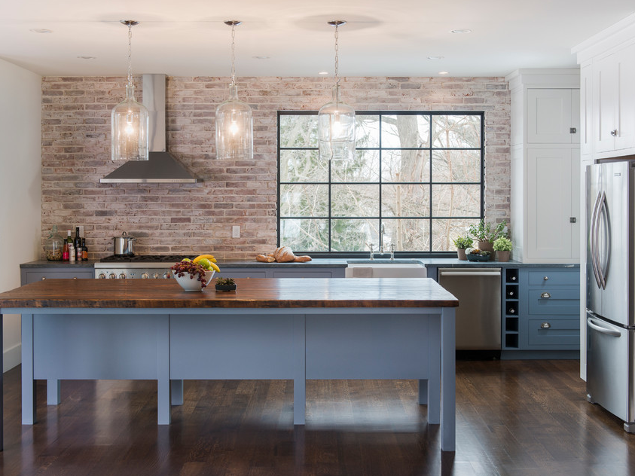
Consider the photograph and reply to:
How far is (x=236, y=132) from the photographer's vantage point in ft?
13.3

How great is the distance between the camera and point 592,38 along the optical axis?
484cm

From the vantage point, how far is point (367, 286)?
4.37 metres

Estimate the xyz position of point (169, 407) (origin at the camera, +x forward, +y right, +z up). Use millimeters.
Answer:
(4323, -945, -1087)

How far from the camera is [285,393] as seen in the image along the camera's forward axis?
198 inches

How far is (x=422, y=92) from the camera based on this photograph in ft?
21.4

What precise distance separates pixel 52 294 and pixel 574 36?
13.1 feet

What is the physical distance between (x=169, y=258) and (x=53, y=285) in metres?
1.74

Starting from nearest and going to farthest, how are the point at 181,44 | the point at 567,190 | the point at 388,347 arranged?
the point at 388,347 < the point at 181,44 < the point at 567,190

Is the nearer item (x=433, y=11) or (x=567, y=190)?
(x=433, y=11)

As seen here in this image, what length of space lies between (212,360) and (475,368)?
8.49 feet

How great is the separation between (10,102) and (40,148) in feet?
2.33

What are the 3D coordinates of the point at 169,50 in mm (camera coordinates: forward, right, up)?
(5346, -1178, 1493)

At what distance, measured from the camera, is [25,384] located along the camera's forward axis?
432cm

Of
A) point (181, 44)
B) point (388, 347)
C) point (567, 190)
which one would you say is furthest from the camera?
point (567, 190)

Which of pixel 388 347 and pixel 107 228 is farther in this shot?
pixel 107 228

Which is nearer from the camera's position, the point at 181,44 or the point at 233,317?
the point at 233,317

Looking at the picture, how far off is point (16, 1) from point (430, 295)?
3.02 meters

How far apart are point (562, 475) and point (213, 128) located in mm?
4377

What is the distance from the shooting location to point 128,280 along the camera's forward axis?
4724mm

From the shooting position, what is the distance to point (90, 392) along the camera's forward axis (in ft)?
16.6

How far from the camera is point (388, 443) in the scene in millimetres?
3968

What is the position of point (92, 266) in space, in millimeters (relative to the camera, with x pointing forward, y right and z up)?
(5991, -1999, -257)
